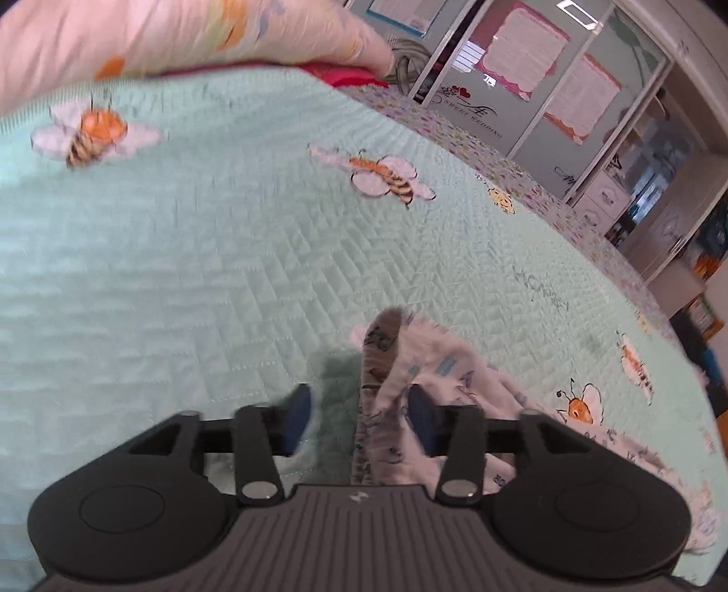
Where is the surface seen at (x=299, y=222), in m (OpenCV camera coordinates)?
(-0.048, -0.070, 0.268)

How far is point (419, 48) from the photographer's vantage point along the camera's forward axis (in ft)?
5.576

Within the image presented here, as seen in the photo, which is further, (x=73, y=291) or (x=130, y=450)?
(x=73, y=291)

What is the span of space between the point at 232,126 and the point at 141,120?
0.107 metres

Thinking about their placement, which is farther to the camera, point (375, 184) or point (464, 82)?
point (464, 82)

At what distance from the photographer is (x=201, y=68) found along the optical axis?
353 millimetres

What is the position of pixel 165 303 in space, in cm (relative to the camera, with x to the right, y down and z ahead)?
(-10.6, -0.3, 16.5)

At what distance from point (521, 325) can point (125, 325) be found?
13.94 inches

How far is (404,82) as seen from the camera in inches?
73.95

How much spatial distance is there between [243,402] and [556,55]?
8.302 feet

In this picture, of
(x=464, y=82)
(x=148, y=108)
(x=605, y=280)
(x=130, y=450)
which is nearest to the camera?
(x=130, y=450)

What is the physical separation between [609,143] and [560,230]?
1761mm

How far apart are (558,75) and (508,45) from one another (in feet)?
1.288

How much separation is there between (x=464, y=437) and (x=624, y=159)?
303.1 cm

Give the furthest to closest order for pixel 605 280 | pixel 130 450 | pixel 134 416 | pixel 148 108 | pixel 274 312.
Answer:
pixel 605 280
pixel 148 108
pixel 274 312
pixel 134 416
pixel 130 450

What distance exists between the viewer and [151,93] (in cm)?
26.8

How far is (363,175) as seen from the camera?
37.6cm

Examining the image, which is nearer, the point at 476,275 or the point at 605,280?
the point at 476,275

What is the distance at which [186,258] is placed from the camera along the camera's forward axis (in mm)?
190

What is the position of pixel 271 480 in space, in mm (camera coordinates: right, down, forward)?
(-18, 36, 62)

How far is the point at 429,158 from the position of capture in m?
0.572

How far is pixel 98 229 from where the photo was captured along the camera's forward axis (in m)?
0.161

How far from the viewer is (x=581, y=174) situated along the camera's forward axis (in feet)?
6.318
